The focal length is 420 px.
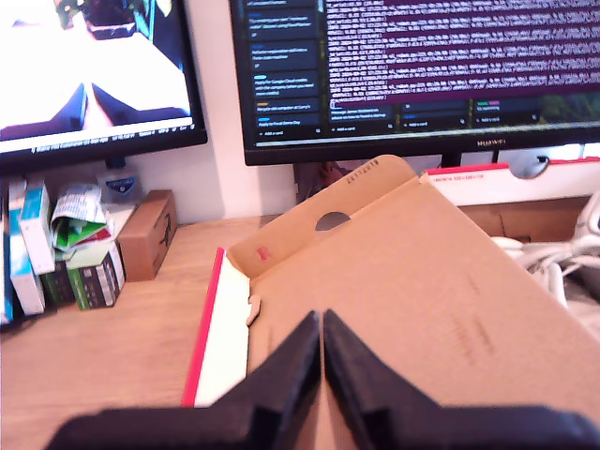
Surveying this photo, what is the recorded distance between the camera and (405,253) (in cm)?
31.5

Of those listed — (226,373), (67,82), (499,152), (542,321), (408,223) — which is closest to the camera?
(542,321)

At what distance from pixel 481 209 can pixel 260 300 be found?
0.786 ft

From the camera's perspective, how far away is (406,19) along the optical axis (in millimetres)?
432

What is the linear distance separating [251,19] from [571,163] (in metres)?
0.34

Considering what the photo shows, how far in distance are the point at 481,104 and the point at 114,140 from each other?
15.79 inches

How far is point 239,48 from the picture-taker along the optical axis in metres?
0.43

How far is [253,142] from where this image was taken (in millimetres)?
463

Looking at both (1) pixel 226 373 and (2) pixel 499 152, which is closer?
(1) pixel 226 373

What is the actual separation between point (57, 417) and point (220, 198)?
35.5 cm

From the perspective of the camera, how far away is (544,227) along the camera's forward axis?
44.5 cm

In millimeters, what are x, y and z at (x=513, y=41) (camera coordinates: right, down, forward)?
(211, -201, 445)

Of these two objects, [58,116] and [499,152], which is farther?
[499,152]

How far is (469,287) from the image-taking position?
24.8 cm

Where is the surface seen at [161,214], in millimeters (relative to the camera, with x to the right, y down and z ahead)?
(-178, -23, 509)

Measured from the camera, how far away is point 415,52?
442 millimetres

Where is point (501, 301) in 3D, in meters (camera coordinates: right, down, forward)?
(0.100, 0.036, 0.225)

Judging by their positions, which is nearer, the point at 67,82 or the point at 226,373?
the point at 226,373

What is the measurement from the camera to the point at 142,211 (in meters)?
0.51

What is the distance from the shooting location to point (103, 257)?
40.7 cm

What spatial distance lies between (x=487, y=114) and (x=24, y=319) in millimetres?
513

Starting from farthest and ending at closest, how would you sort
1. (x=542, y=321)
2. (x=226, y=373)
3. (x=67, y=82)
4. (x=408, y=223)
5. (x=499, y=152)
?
(x=499, y=152), (x=67, y=82), (x=408, y=223), (x=226, y=373), (x=542, y=321)

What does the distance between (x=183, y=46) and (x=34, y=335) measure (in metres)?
0.33
